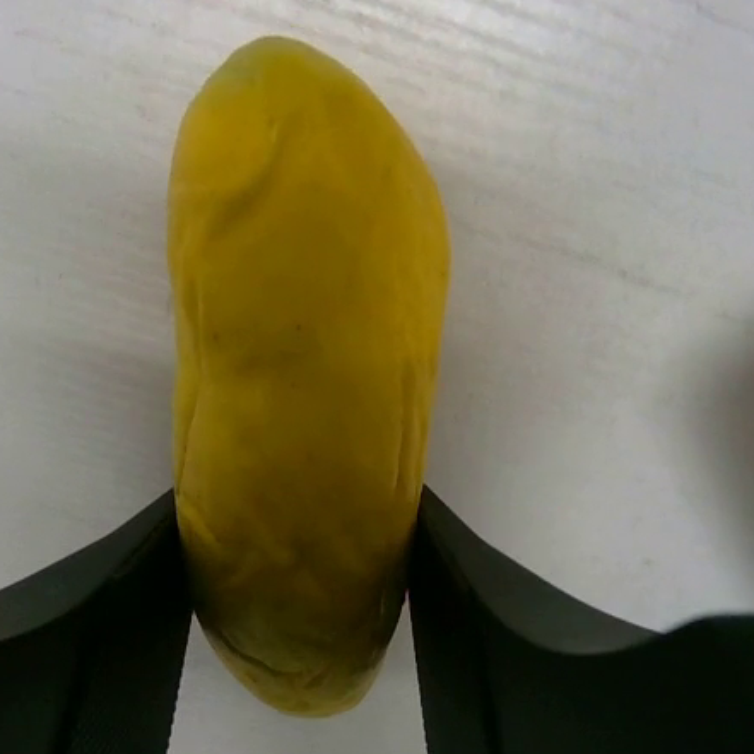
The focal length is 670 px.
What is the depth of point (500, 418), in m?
0.146
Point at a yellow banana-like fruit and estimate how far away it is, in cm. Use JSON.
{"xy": [306, 341], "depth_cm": 9.5}
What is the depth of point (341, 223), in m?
0.091
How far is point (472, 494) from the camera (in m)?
0.155
